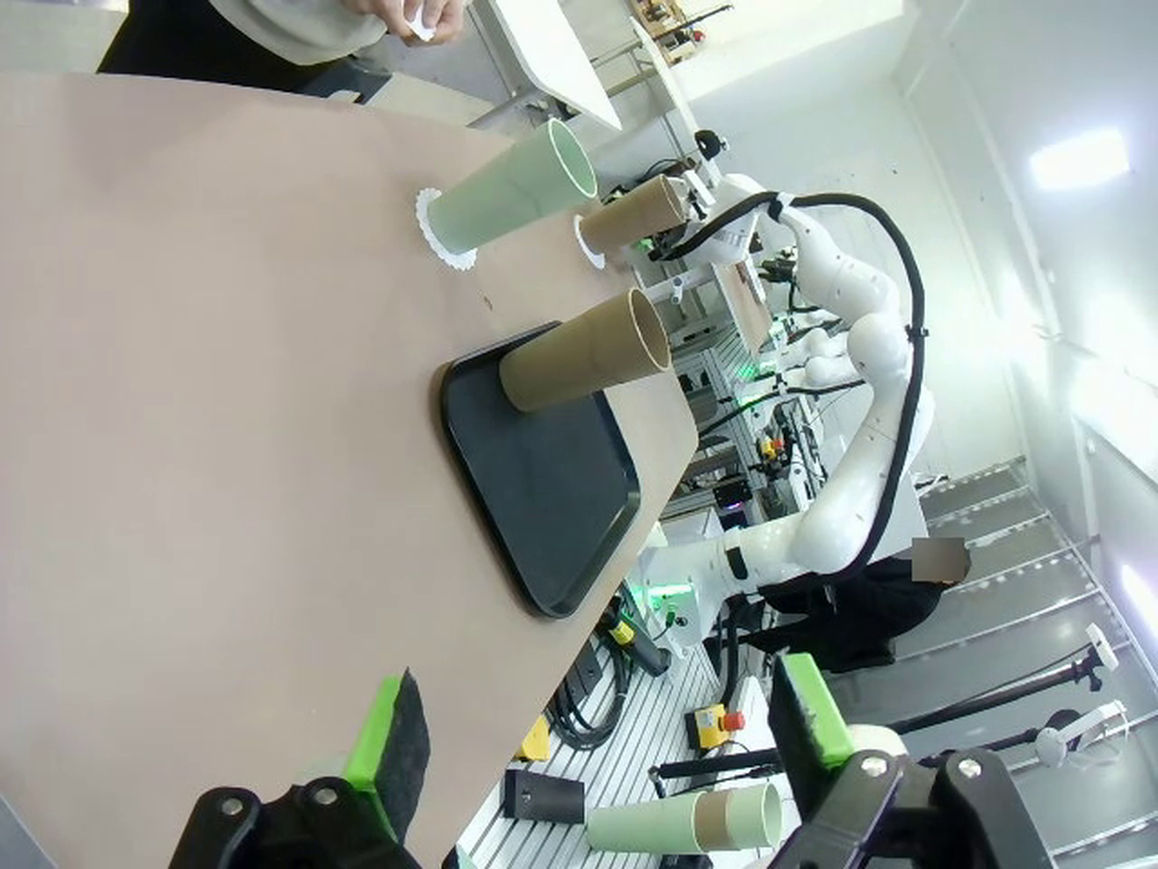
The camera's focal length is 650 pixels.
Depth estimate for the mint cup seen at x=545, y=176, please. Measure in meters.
Close to 0.576 m.

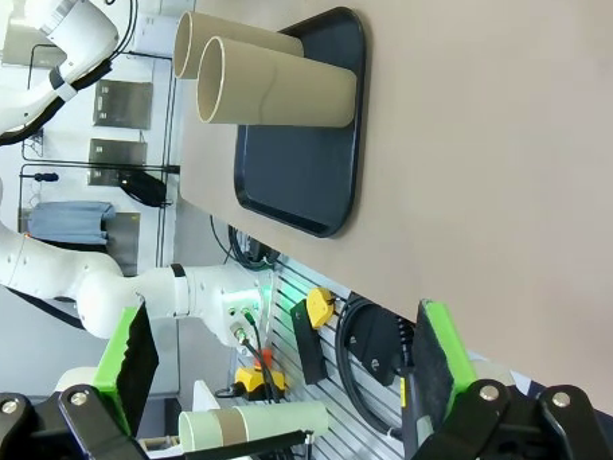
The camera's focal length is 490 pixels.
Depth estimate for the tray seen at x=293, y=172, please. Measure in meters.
Close to 0.638 m.

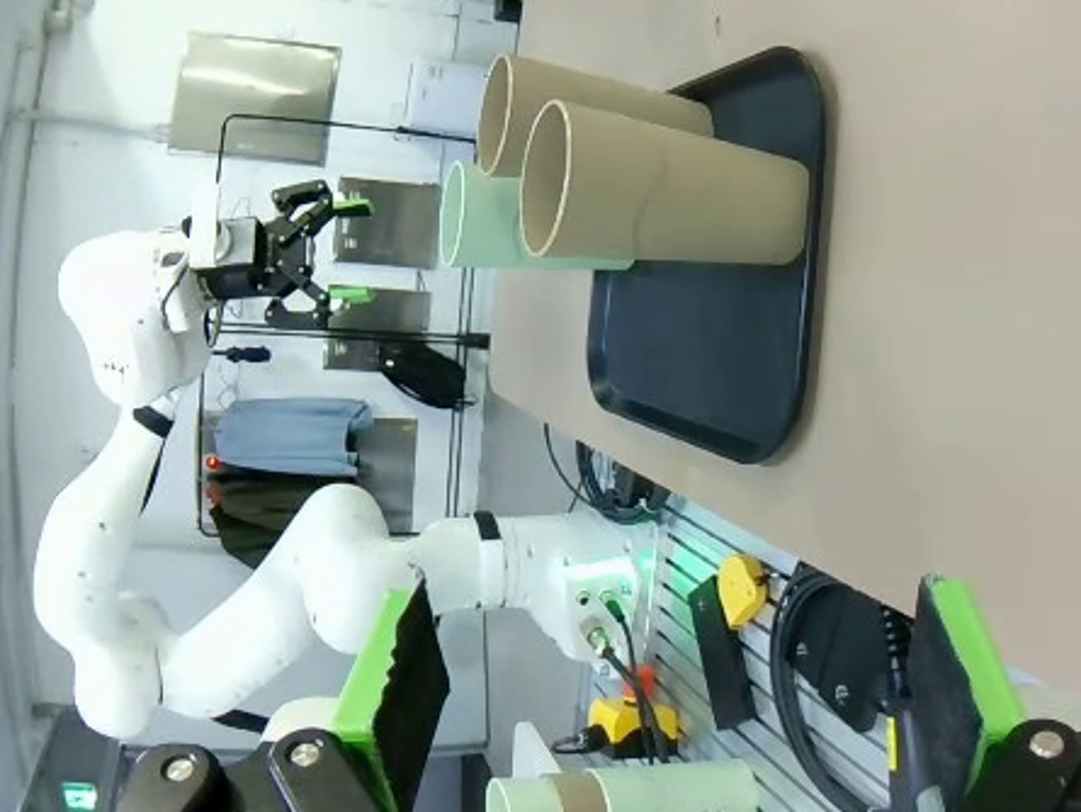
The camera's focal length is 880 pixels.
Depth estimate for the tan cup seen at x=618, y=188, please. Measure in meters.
Close to 0.445 m.

